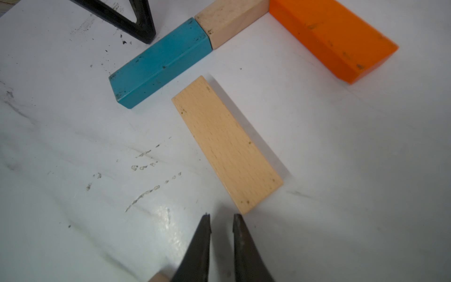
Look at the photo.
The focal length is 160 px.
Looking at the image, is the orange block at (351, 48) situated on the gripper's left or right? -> right
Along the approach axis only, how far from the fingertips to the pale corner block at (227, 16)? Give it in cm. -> 9.2
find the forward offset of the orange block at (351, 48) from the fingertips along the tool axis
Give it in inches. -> 2.0
